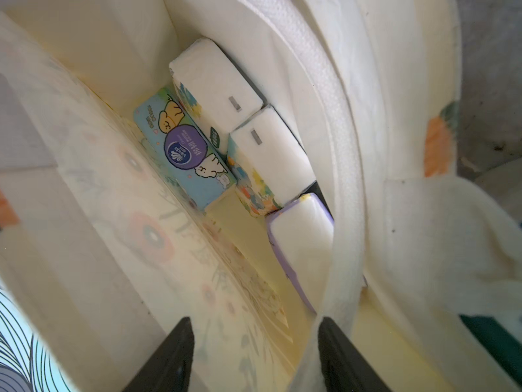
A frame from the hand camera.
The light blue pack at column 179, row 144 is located 0.211 m from the end effector's fingertips.
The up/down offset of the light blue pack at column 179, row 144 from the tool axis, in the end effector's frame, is 0.027 m up.
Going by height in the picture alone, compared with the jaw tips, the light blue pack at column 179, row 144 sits higher.
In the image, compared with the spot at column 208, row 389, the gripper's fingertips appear higher.
